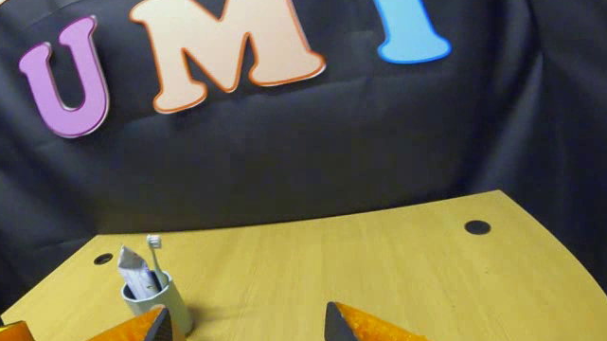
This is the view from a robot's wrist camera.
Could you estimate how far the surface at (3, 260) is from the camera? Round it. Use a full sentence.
The surface at (3, 260) has a depth from the camera of 56 cm.
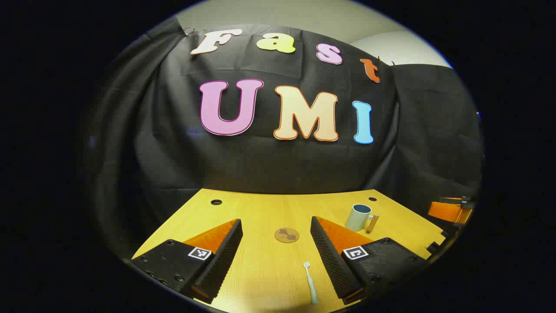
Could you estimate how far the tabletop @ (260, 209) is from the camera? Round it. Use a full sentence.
The tabletop @ (260, 209) has a depth from the camera of 52 cm.
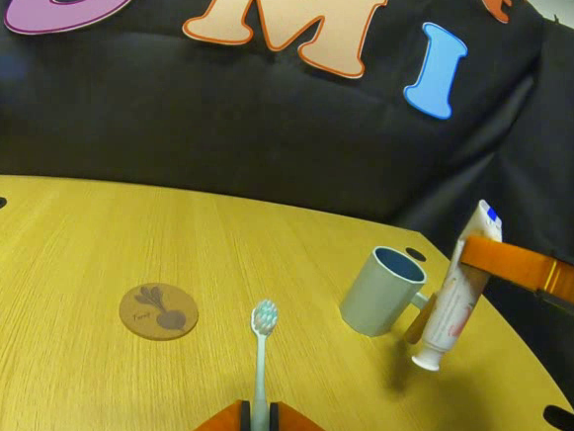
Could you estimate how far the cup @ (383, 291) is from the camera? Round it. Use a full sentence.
The cup @ (383, 291) has a depth from the camera of 32 cm.
